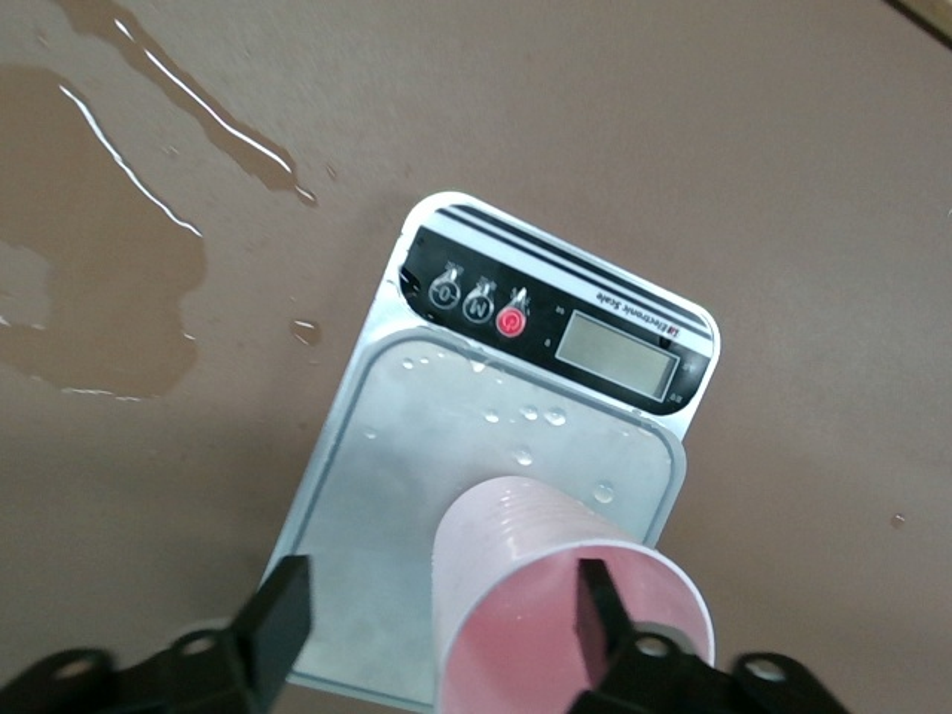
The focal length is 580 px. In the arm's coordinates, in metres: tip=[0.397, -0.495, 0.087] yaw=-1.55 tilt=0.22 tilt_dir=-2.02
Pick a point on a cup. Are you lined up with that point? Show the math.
Cup: at (513, 536)
Where the gripper would land: (444, 581)
Error right in the picture ≈ 0.021 m
Error up in the picture ≈ 0.010 m
Picture right, in the arm's axes = (cos(yaw), sin(yaw)) = (cos(-1.55), sin(-1.55)) = (0.021, -1.000)
Picture up, in the arm's axes = (-sin(yaw), cos(yaw)) = (1.000, 0.021)
Move = error right * picture right + error up * picture up = 0.021 * (0.021, -1.000) + 0.010 * (1.000, 0.021) = (0.010, -0.021) m
Target = tip + move = (0.397, -0.495) + (0.010, -0.021) = (0.407, -0.516) m
Length of the move = sqrt(0.010^2 + (-0.021)^2) = 0.023 m
Lined up (within 0.02 m)? 0.023 >= 0.02, so no
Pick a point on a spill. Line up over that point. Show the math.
Spill: at (121, 256)
Where the gripper would land: (444, 581)
Error right in the picture ≈ -0.109 m
Error up in the picture ≈ 0.093 m
Picture right, in the arm's axes = (cos(yaw), sin(yaw)) = (cos(-1.55), sin(-1.55)) = (0.021, -1.000)
Picture up, in the arm's axes = (-sin(yaw), cos(yaw)) = (1.000, 0.021)
Move = error right * picture right + error up * picture up = -0.109 * (0.021, -1.000) + 0.093 * (1.000, 0.021) = (0.091, 0.111) m
Target = tip + move = (0.397, -0.495) + (0.091, 0.111) = (0.488, -0.384) m
Length of the move = sqrt(0.091^2 + 0.111^2) = 0.144 m
Lined up before the move (within 0.02 m)? 0.144 >= 0.02, so no
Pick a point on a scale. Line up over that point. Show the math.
Scale: at (510, 356)
Where the gripper would land: (444, 581)
Error right in the picture ≈ 0.039 m
Error up in the picture ≈ 0.050 m
Picture right, in the arm's axes = (cos(yaw), sin(yaw)) = (cos(-1.55), sin(-1.55)) = (0.021, -1.000)
Picture up, in the arm's axes = (-sin(yaw), cos(yaw)) = (1.000, 0.021)
Move = error right * picture right + error up * picture up = 0.039 * (0.021, -1.000) + 0.050 * (1.000, 0.021) = (0.051, -0.038) m
Target = tip + move = (0.397, -0.495) + (0.051, -0.038) = (0.448, -0.533) m
Length of the move = sqrt(0.051^2 + (-0.038)^2) = 0.064 m
Lined up before the move (within 0.02 m)? 0.064 >= 0.02, so no
